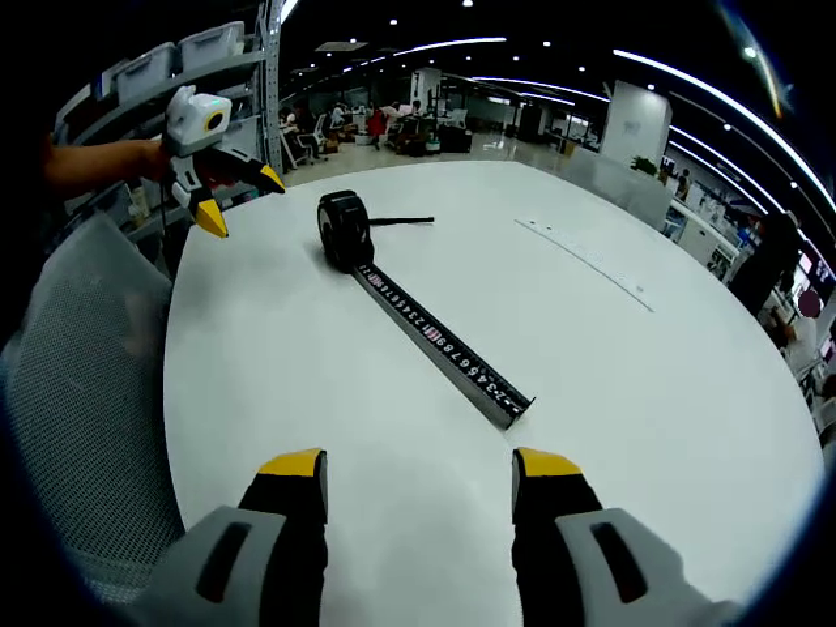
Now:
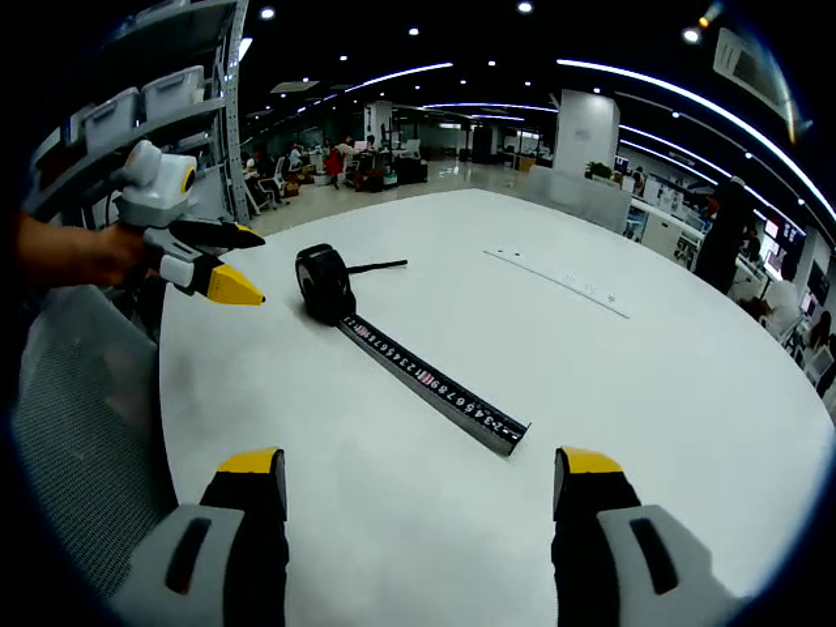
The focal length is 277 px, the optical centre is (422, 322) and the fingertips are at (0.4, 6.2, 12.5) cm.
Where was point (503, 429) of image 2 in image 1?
[504, 399]
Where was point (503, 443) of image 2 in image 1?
[503, 415]
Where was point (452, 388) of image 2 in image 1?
[458, 348]
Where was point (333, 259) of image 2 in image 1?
[355, 205]
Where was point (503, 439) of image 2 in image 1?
[503, 410]
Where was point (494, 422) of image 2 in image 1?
[496, 390]
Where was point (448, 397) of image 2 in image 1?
[453, 357]
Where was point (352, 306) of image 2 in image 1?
[369, 254]
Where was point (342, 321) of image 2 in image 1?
[357, 269]
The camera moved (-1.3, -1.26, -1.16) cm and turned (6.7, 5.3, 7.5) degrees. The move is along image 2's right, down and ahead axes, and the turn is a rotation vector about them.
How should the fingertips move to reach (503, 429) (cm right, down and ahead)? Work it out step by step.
Match in image 1: (504, 399)
Lens distortion: too large to triangulate
Depth by eye: about 20.3 cm
Right of the camera: about 6.5 cm
Down from the camera: about 8.5 cm
Offset = (right, down, depth) - fingertips = (6.5, 8.5, 20.3) - (0.4, 6.2, 12.5) = (6.1, 2.3, 7.8) cm
Is that point where the fingertips would close? no
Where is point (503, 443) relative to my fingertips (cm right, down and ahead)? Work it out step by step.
Match in image 1: (503, 415)
Lens distortion: too large to triangulate
Depth by eye: about 19.5 cm
Right of the camera: about 6.4 cm
Down from the camera: about 9.5 cm
Offset = (right, down, depth) - fingertips = (6.4, 9.5, 19.5) - (0.4, 6.2, 12.5) = (6.0, 3.3, 7.0) cm
Is that point where the fingertips would close? no
